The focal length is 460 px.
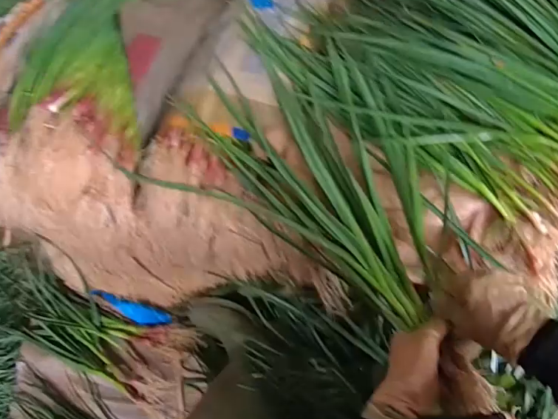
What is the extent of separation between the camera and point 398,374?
0.410 meters

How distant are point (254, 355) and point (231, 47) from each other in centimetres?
50.8

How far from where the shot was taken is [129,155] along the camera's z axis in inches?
27.66

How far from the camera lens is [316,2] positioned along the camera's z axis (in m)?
0.745

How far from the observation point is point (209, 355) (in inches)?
33.63

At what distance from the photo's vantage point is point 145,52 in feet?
2.461

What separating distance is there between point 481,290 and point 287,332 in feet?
1.313

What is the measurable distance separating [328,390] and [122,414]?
19.99 inches

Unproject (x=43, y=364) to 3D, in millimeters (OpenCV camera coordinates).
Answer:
(-575, 362, 937)

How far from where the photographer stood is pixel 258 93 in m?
0.690

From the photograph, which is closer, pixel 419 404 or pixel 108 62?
pixel 419 404

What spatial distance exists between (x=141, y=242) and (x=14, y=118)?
1.071ft

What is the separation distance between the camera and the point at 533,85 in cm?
52.0

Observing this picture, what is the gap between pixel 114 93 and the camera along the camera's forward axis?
0.703 meters

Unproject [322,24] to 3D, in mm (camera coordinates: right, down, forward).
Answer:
(67, -318, 736)

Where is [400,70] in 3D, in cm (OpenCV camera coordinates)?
(17.8, -21.0, 64.1)

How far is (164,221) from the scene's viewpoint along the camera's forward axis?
706mm

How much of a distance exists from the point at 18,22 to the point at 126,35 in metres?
0.551

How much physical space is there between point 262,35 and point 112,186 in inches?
13.61

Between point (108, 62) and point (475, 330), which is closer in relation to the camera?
point (475, 330)
